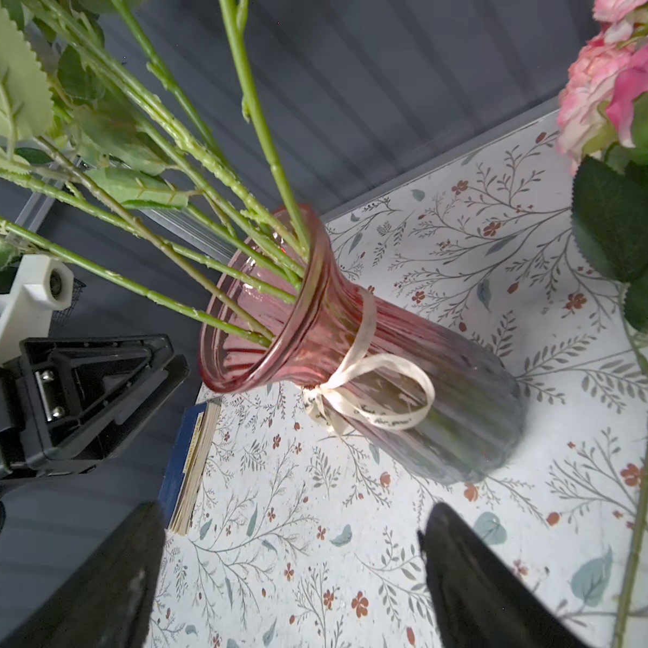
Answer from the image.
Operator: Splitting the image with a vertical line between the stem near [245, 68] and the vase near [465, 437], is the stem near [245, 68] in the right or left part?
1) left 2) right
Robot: 1)
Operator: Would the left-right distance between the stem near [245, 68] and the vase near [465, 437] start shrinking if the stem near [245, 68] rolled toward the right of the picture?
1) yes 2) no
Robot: 1)
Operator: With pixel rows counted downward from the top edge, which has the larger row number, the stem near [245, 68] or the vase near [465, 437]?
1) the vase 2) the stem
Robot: 1)
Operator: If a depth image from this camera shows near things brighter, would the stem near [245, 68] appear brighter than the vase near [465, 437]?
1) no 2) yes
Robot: 2)
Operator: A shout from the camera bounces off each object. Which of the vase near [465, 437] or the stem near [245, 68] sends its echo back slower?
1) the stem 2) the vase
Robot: 2)
